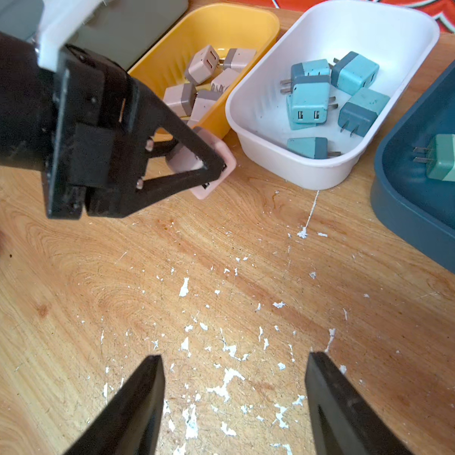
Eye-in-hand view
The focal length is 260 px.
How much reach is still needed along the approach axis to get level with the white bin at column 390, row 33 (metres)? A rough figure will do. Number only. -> 0.35
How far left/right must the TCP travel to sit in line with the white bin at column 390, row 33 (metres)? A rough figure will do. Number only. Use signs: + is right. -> 0.21
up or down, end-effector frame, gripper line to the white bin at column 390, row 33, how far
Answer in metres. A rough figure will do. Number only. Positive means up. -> 0.14
